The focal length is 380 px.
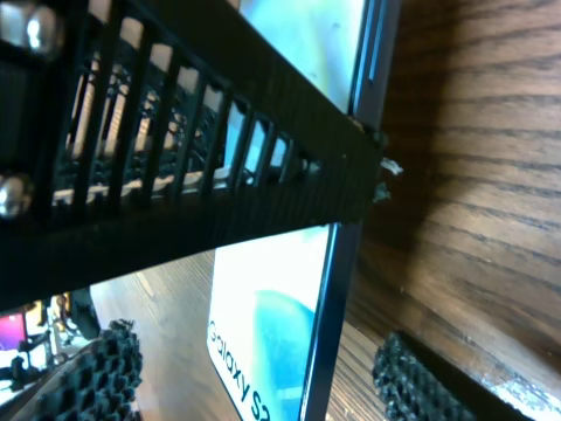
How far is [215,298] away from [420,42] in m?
0.112

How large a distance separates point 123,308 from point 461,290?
0.487 metres

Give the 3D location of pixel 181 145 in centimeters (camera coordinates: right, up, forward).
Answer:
(-1.6, 1.0, 6.0)

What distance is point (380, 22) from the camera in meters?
0.083

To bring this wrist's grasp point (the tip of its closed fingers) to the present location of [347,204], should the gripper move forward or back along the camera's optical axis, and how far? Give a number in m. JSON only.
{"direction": "back", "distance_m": 0.020}

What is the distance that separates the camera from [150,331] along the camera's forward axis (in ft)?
1.291

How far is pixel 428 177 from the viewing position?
4.47 inches

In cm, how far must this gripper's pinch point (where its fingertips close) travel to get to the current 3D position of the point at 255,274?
2.9

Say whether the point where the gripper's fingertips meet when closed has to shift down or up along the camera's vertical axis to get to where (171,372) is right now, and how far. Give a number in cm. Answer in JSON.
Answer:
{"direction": "down", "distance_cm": 11.4}

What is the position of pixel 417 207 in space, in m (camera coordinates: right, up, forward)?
(0.042, 0.001, 0.117)

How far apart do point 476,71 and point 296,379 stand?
0.093 meters

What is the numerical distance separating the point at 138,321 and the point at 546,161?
43.8 cm

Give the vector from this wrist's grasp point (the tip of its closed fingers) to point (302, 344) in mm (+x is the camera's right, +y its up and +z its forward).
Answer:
(9, 0, 2)

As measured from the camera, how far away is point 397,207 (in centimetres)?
12.4

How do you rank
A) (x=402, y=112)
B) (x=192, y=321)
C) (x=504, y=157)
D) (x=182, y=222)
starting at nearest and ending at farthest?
(x=182, y=222) → (x=504, y=157) → (x=402, y=112) → (x=192, y=321)

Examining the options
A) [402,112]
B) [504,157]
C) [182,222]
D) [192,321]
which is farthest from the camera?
[192,321]

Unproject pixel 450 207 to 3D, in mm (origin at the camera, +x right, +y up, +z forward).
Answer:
(48, 1, 108)

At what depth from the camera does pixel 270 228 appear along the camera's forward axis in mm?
68

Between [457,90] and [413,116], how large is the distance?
0.015 metres

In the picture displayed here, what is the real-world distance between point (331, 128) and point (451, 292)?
7.1 centimetres

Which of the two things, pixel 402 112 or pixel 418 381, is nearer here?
pixel 418 381

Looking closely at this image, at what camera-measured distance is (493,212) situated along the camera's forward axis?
99 mm

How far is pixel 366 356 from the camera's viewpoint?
14.0 cm

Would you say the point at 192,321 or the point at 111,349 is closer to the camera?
the point at 111,349

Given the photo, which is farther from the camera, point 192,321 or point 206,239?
point 192,321

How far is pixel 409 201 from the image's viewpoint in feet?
0.393

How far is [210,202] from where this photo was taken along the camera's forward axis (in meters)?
0.062
